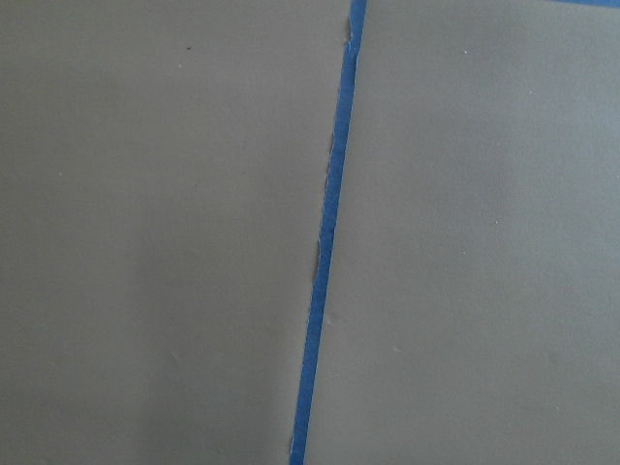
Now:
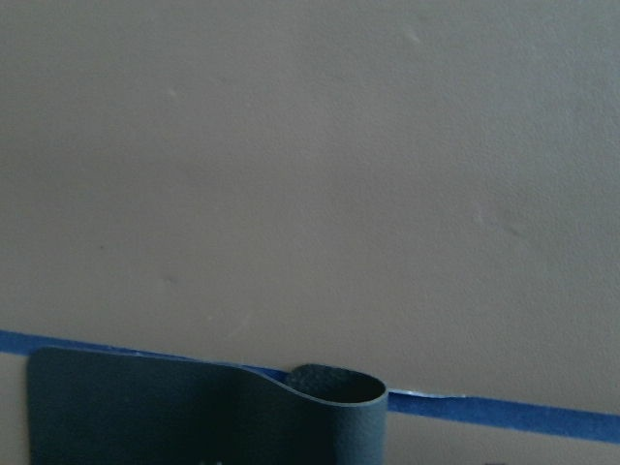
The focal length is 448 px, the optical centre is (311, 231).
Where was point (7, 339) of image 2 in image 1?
out of view
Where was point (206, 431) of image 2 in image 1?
out of view
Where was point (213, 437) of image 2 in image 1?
out of view
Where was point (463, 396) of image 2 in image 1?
out of view
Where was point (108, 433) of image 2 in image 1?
out of view
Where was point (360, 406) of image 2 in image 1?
out of view
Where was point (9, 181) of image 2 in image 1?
out of view
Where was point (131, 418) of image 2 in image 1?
out of view
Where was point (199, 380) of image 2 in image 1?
out of view
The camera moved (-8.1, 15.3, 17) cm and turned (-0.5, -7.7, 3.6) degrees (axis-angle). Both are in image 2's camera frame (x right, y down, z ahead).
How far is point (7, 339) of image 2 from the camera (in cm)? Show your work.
In image 1: out of view, so can't triangulate
Estimated depth ~ 19.4 cm
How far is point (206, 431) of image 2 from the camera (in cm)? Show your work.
In image 1: out of view, so can't triangulate
Estimated depth ~ 17.0 cm
